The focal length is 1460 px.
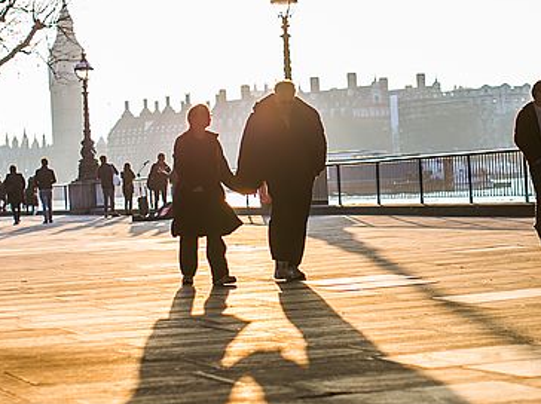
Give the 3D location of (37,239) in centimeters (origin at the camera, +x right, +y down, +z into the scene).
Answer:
(-455, 74, 2929)

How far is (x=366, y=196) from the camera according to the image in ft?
131

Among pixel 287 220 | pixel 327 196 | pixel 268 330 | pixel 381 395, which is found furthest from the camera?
pixel 327 196

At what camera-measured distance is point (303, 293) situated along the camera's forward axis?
445 inches

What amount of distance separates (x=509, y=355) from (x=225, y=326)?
275cm

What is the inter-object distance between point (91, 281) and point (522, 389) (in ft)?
29.6

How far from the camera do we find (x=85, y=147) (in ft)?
185

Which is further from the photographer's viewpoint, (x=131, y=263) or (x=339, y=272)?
(x=131, y=263)

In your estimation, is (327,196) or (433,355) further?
(327,196)

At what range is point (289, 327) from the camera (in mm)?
8737

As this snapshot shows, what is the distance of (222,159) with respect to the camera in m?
12.9

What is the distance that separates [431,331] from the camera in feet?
26.0

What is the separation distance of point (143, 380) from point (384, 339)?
1640 mm

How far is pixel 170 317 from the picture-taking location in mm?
9864

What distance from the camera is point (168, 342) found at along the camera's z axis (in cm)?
819

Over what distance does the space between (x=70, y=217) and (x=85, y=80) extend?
15.6 ft

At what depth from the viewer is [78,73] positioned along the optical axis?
52.4 metres

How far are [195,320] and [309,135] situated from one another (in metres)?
3.17

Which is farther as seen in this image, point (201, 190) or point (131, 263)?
point (131, 263)

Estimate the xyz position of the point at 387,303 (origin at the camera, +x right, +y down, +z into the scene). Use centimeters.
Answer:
(79, 69, 991)

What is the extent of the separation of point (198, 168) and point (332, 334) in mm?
4993

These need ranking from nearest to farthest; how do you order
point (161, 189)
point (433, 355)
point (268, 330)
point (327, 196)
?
point (433, 355) < point (268, 330) < point (327, 196) < point (161, 189)

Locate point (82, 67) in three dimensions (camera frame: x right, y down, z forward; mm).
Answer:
(-6334, -4558, 50274)
